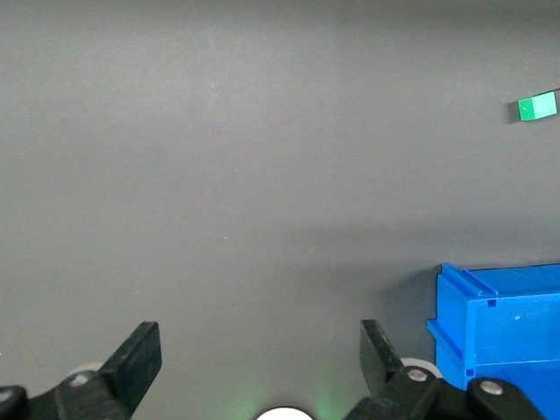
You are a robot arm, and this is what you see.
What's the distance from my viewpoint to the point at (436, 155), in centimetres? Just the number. 60.0
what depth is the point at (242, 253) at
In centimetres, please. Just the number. 64.3
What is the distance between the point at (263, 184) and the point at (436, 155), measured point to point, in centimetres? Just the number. 30.9
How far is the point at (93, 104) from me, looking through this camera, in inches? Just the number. 23.3
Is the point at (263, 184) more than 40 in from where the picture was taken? no
